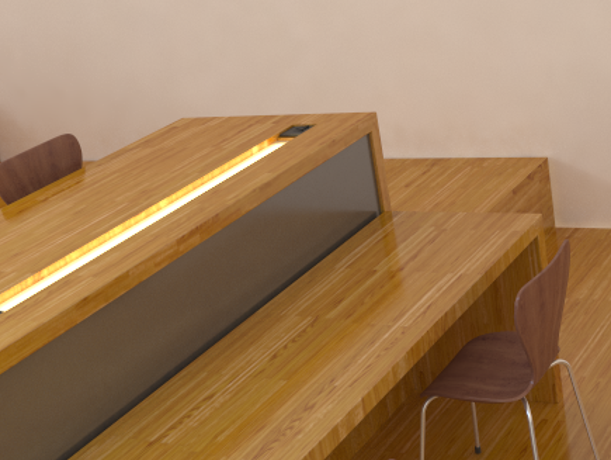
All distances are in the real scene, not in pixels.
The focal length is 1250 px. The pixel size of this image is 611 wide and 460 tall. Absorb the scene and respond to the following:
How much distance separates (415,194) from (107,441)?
8.23ft

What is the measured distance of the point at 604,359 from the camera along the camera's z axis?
13.4 feet

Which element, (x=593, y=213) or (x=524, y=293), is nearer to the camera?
(x=524, y=293)

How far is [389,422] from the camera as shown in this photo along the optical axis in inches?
154

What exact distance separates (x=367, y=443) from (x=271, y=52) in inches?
95.5

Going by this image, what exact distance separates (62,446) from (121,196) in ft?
3.10

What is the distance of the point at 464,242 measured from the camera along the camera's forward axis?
3573 millimetres

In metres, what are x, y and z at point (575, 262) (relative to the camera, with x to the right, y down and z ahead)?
(1.06, 0.13, 4.91)

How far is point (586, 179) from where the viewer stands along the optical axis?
204 inches

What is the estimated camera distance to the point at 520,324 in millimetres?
2975

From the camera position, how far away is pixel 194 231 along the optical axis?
310 cm

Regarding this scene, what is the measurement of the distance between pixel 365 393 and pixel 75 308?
669 mm

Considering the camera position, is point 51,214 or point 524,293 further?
point 51,214

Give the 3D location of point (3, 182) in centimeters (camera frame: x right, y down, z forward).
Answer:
(-90, -14, 370)

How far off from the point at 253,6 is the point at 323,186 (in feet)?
7.29

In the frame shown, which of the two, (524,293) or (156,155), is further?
(156,155)

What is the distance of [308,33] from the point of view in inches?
220

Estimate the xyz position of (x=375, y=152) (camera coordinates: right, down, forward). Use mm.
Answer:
(220, -243, 3910)

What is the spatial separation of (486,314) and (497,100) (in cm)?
162

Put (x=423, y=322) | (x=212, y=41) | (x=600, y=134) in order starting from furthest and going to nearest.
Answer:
1. (x=212, y=41)
2. (x=600, y=134)
3. (x=423, y=322)

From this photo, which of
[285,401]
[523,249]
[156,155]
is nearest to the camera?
[285,401]

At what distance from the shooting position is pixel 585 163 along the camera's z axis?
16.9 ft

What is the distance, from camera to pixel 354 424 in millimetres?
2735
